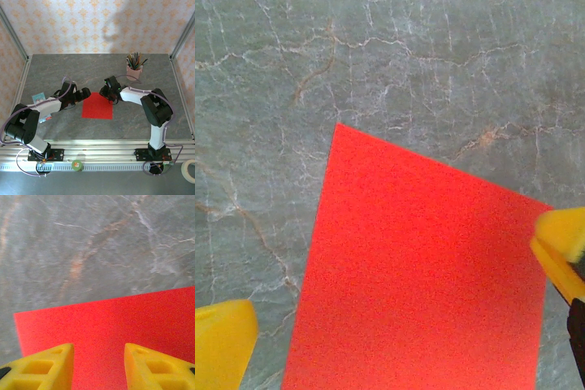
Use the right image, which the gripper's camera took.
**In the direction the gripper is pointing, how far off is the sheet at (x=418, y=276)? (Unit: cm) A rough figure will do.**
Around 7cm to go.

**Is the robot's tool lined up with the sheet at (x=418, y=276), allowing 3cm of error?**
nope

